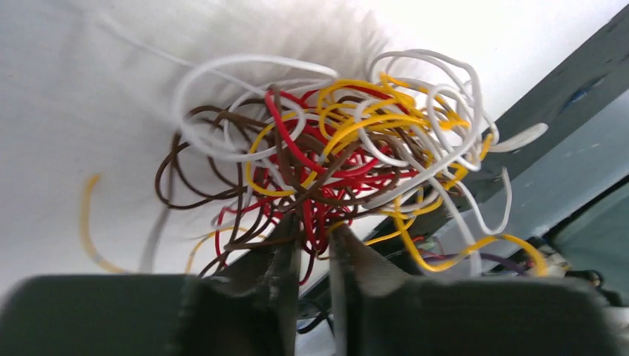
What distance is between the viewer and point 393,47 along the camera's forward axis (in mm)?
136

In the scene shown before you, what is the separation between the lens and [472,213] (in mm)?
343

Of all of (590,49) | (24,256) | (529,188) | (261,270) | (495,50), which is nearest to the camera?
(261,270)

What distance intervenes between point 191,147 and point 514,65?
179mm

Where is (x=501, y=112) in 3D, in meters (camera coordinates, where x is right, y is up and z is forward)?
(0.122, 0.046, 0.215)

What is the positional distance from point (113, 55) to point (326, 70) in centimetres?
7.0

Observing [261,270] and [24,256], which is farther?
[24,256]

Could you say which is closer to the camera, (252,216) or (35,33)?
(35,33)

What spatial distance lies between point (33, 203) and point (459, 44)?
0.625ft

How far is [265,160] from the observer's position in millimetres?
121

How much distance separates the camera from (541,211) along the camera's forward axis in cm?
49.1

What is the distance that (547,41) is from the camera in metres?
0.179

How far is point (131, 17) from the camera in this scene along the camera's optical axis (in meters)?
0.089

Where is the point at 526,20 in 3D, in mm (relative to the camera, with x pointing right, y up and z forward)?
(103, 80, 159)

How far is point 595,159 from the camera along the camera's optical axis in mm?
402

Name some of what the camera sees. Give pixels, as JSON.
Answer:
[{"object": "cables", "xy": [334, 148]}]

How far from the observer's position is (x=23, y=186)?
112mm

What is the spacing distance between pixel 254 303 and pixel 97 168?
108 mm
